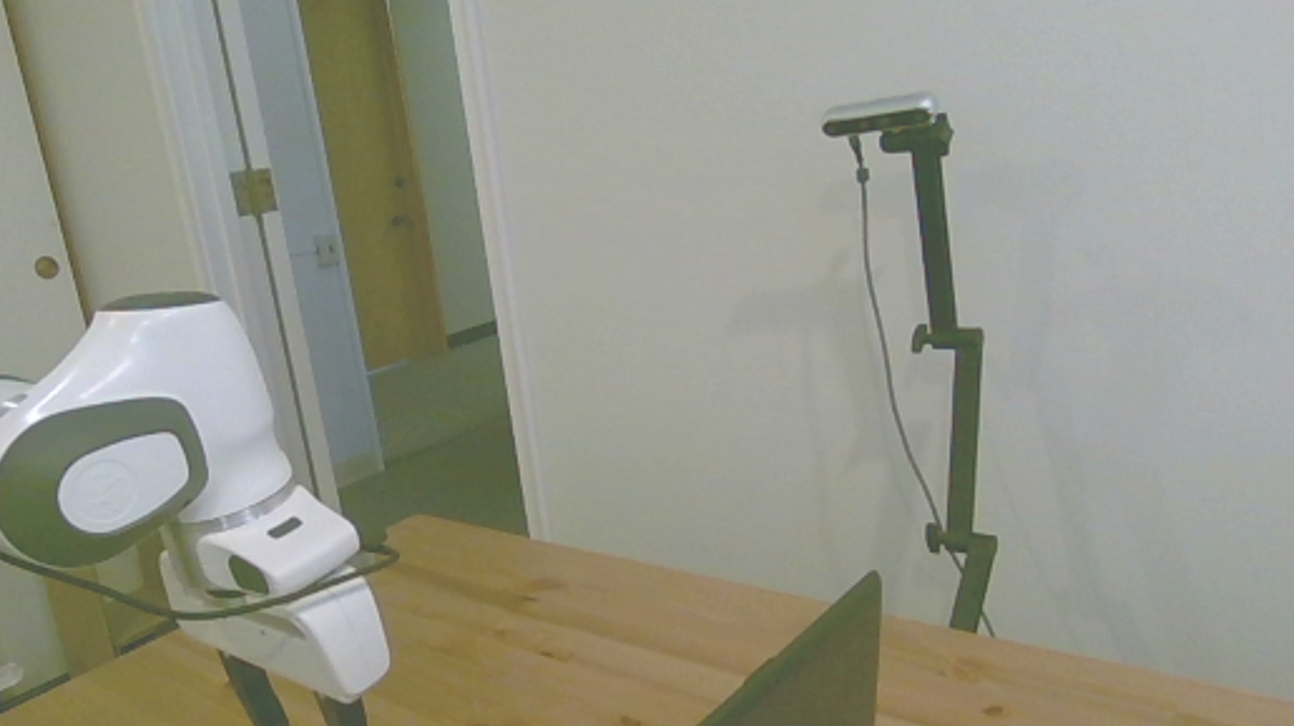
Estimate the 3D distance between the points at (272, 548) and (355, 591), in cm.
5.6
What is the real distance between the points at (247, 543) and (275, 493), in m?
0.04
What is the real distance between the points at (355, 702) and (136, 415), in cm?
24.2
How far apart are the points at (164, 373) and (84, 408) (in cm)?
4.9
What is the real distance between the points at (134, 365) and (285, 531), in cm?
13.0
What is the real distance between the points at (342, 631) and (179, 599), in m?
0.18
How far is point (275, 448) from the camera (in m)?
0.62
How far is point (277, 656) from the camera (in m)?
0.63
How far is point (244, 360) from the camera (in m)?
0.59
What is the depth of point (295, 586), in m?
0.57
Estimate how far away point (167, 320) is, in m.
0.56
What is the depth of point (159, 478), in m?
0.53
